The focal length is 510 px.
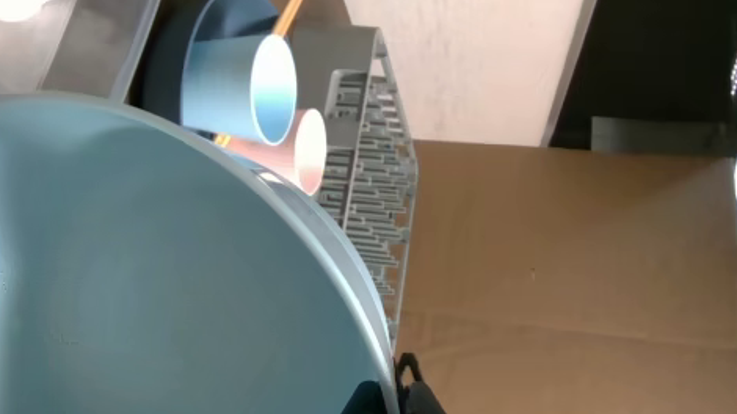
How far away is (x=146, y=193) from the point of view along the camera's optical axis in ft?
0.368

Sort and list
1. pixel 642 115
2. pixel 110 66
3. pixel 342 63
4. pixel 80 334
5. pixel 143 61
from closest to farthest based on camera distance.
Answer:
pixel 80 334, pixel 110 66, pixel 143 61, pixel 342 63, pixel 642 115

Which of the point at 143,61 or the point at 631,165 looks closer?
the point at 143,61

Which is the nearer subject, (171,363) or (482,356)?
(171,363)

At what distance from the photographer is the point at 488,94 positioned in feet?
3.268

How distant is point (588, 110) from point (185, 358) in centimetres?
109.9

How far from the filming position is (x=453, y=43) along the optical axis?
857mm

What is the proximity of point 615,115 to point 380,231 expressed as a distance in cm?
59.8

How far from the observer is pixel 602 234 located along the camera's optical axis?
41.96 inches

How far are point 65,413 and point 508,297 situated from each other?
1.030 metres

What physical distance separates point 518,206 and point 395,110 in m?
0.455

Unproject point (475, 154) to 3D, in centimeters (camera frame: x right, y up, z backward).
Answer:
(25.3, 12.2, -119.2)

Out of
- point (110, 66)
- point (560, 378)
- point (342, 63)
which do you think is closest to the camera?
point (110, 66)

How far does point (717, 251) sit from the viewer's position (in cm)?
100.3

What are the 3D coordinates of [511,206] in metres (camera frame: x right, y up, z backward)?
(0.323, 0.001, -1.134)

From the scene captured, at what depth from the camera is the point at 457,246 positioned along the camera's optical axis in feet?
3.720

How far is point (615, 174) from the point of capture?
109.9 centimetres

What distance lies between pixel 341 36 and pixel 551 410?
81.5 centimetres

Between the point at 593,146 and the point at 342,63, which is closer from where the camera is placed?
the point at 342,63

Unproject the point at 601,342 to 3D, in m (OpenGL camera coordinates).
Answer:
(0.472, -0.275, -1.001)

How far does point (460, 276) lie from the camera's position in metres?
1.112

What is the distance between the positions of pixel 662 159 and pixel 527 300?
43.0cm

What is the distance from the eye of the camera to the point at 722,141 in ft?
3.503
